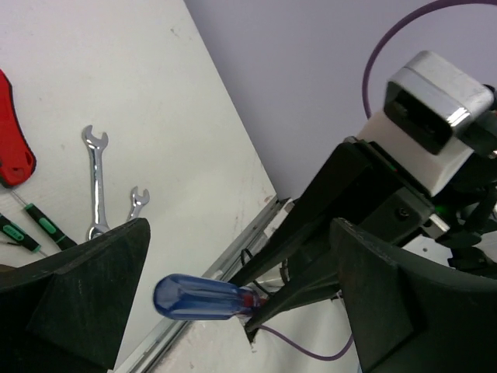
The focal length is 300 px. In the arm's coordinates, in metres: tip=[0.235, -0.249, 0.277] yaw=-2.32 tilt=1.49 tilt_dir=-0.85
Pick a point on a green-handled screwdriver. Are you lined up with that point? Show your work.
Green-handled screwdriver: pixel (63, 241)
Spot straight below the gripper: (16, 300)
Gap right in the image ~ 0.020 m
Gap up in the image ~ 0.065 m
Image right, in the arm's axes = (cos(yaw), sin(yaw)) = (cos(-2.32), sin(-2.32)) = (-0.681, -0.732)
Image up, in the arm's axes = (-sin(yaw), cos(yaw)) = (0.732, -0.681)
Move = gap right * image right + gap up * image up = 0.020 * (-0.681, -0.732) + 0.065 * (0.732, -0.681) = (0.034, -0.059) m
Target = tip + move = (0.235, -0.249) + (0.034, -0.059) = (0.269, -0.308) m
Length of the move = sqrt(0.034**2 + (-0.059)**2) = 0.068 m
Lined up (within 0.02 m)? 0.068 >= 0.02, so no
